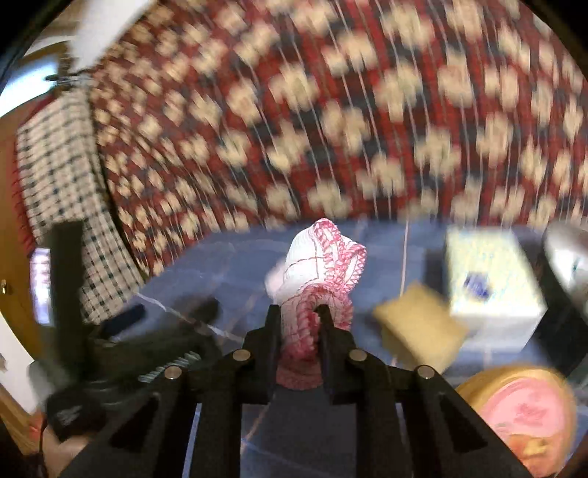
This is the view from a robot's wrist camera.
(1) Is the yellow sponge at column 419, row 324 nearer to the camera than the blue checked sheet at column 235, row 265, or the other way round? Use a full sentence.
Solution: When the blue checked sheet at column 235, row 265 and the yellow sponge at column 419, row 324 are compared by distance to the camera, the closer is the yellow sponge.
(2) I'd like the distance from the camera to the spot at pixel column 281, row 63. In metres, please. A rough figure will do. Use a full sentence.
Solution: The spot at pixel column 281, row 63 lies at roughly 0.26 metres from the camera.
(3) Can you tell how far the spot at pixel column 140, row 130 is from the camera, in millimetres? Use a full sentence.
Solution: From the viewpoint of this photo, the spot at pixel column 140, row 130 is 432 millimetres away.
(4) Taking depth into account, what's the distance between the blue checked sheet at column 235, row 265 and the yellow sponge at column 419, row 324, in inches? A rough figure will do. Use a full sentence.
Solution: The Euclidean distance from the blue checked sheet at column 235, row 265 to the yellow sponge at column 419, row 324 measures 12 inches.
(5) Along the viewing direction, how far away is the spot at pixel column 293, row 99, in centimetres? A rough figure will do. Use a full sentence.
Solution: Seen from the camera, the spot at pixel column 293, row 99 lies at a depth of 29 centimetres.
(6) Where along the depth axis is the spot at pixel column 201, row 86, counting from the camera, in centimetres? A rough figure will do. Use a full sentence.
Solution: The distance from the camera to the spot at pixel column 201, row 86 is 32 centimetres.
